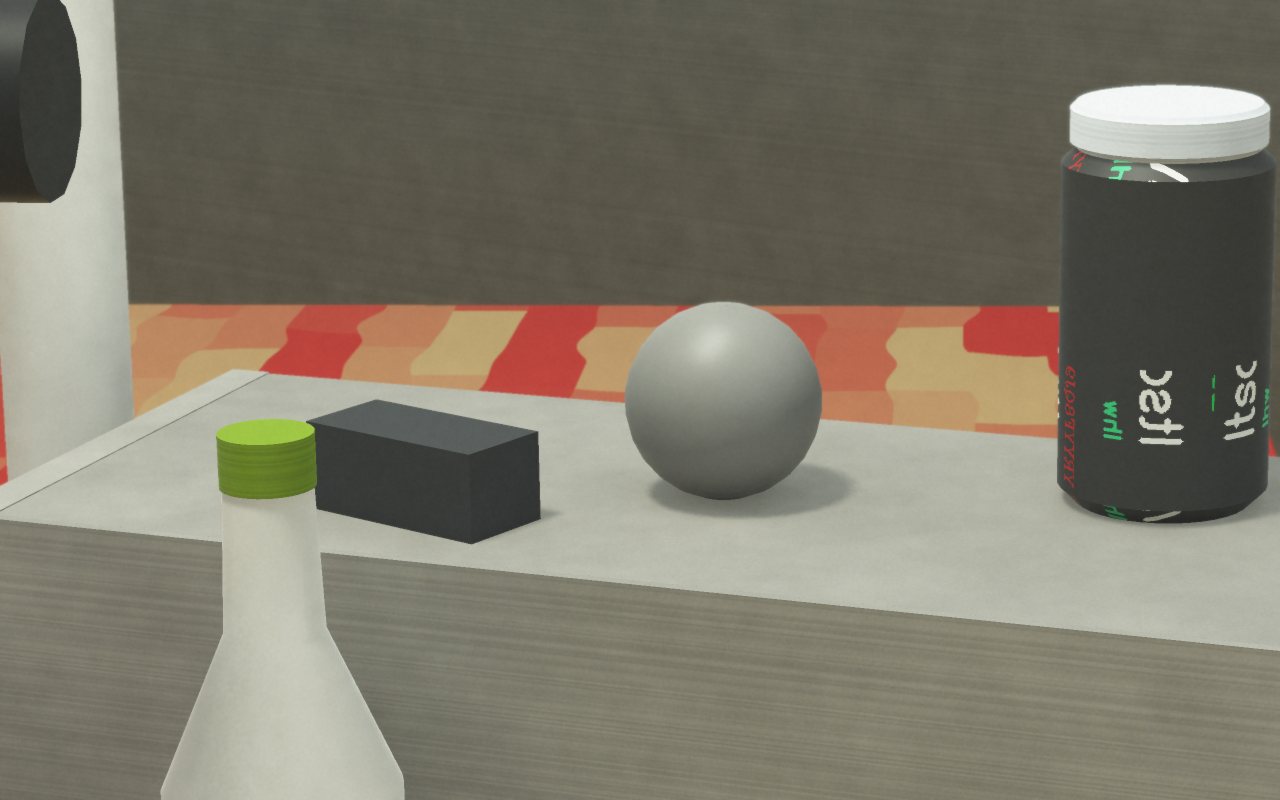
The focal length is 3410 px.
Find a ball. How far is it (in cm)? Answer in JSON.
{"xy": [723, 400], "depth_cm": 112.1}
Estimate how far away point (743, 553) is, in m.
1.10
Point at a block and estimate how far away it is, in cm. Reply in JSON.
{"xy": [427, 470], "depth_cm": 112.0}
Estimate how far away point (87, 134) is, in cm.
130.9
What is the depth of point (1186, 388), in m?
1.10
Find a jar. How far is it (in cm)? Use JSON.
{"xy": [1166, 303], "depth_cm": 109.7}
